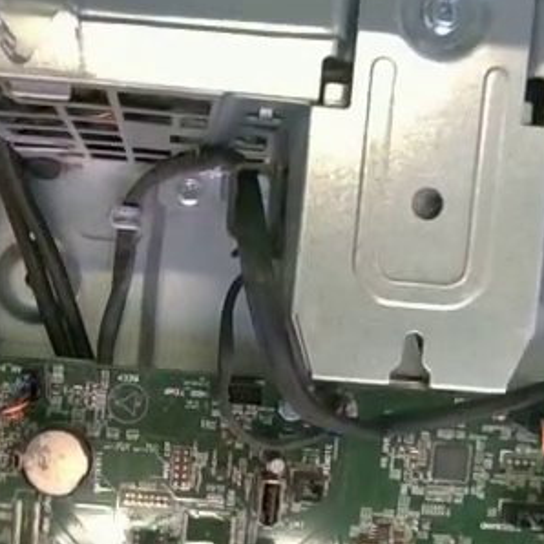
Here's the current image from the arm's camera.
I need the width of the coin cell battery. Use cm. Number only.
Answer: 2.3
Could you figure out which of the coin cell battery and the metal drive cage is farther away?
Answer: coin cell battery
